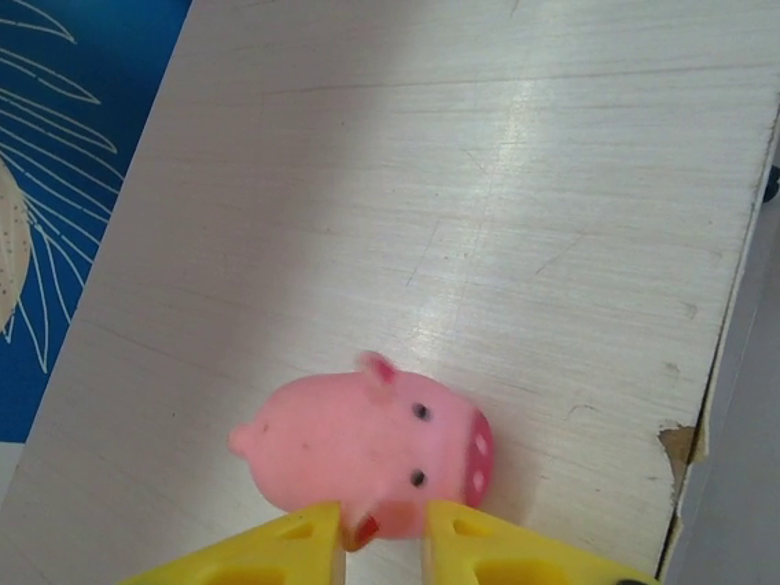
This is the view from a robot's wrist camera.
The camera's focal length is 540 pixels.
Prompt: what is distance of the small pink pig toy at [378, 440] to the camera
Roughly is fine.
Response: It's 9 centimeters away.

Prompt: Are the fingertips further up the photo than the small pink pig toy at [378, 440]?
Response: No.

